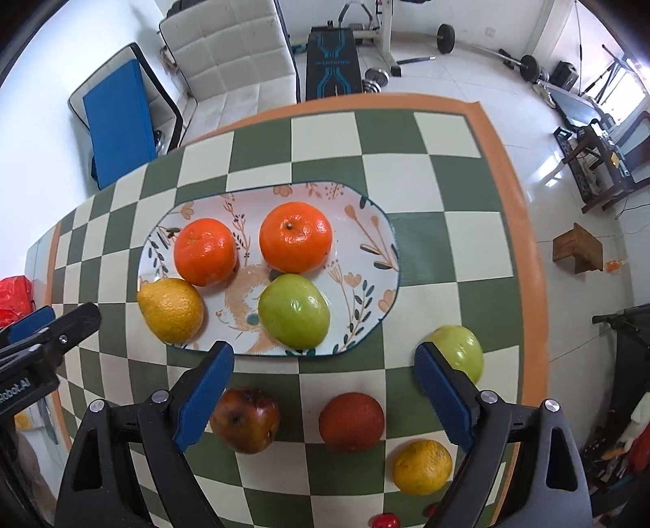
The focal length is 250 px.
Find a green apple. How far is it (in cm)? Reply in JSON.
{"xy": [294, 312], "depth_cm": 17.9}
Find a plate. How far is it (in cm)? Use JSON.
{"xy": [357, 279], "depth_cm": 22.5}
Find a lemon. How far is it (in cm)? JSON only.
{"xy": [170, 305], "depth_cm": 18.2}
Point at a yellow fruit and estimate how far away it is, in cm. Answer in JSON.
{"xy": [423, 468], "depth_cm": 15.6}
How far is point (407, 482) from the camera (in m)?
0.155
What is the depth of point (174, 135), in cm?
72.1
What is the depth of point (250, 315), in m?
0.230
